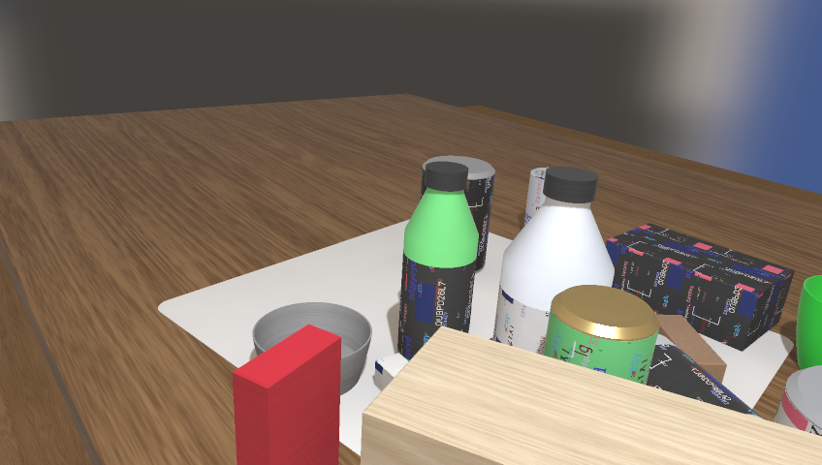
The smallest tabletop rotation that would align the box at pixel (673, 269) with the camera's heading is 43 deg.
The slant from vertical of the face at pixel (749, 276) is 90 deg.
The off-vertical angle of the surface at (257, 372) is 90 deg.
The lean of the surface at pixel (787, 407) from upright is 1 deg.
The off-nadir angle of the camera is 68 deg.
